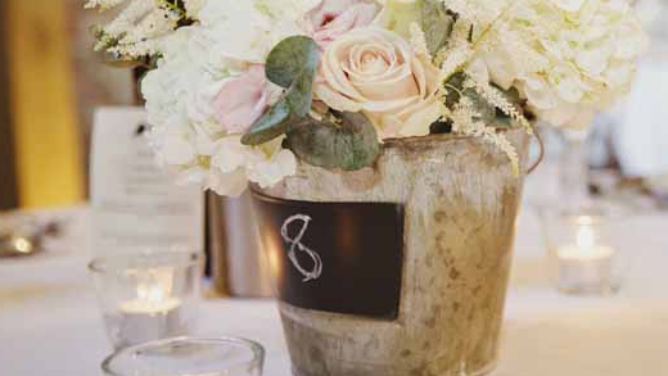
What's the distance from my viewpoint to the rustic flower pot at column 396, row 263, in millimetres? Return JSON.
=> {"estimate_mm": 943}
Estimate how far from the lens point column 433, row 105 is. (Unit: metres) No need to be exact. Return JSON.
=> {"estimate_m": 0.92}
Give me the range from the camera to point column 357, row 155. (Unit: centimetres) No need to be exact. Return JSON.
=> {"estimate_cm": 90}
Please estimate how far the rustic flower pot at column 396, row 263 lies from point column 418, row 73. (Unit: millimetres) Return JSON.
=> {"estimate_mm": 113}
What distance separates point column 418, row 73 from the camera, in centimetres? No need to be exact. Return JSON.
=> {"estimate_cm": 91}
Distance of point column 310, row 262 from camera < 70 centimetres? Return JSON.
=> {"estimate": false}
